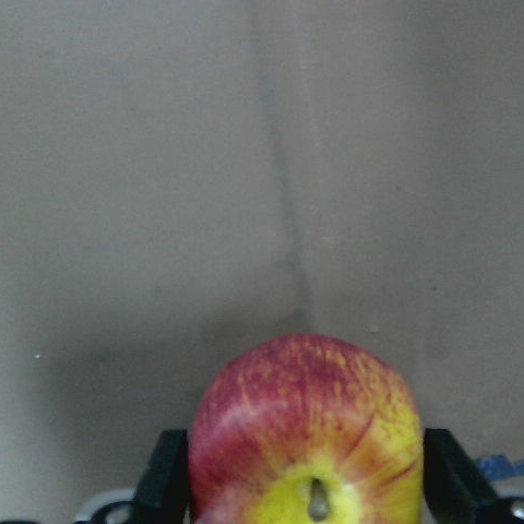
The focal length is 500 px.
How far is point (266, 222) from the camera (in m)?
0.176
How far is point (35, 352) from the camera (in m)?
0.184
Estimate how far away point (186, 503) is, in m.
0.142
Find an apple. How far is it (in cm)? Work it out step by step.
Location: (305, 436)
Endpoints: (192, 429), (419, 429)
Size in pixels = 419 - 192 = 227 px
True size: about 6.1 cm
Depth = focal length * true size / size in pixels = 500 * 6.1 / 227 = 13.4 cm
